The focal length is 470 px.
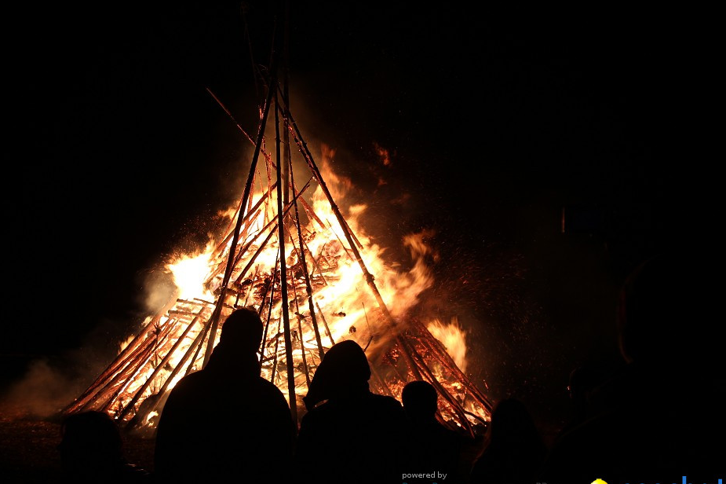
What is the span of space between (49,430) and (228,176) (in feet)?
15.1

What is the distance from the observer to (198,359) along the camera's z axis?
16.7 feet

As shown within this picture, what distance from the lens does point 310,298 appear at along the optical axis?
4.74 metres

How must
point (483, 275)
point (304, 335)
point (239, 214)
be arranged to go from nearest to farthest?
point (239, 214), point (304, 335), point (483, 275)

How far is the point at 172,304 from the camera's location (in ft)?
18.1

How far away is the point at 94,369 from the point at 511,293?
5981 mm

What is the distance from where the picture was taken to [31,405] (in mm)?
5582

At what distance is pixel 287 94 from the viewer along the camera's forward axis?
5397 mm

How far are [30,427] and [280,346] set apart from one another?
2.59 meters

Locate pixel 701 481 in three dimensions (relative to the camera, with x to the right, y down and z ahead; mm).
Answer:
(683, 482, 990)

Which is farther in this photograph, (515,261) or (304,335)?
(515,261)

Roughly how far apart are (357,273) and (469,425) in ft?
6.92

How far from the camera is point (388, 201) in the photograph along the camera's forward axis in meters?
6.98

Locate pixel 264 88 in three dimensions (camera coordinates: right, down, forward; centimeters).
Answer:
(-123, -192, 579)

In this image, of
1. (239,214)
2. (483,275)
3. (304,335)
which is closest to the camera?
(239,214)

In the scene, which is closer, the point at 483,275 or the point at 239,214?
the point at 239,214

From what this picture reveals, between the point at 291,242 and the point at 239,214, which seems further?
the point at 291,242

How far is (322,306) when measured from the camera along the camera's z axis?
5679mm

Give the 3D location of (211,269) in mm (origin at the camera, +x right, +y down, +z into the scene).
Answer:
(-1889, 336, 5807)

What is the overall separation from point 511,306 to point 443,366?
1.62 m

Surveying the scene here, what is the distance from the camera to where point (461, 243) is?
685 cm

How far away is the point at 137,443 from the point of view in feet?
14.1

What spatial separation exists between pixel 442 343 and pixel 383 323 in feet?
3.96
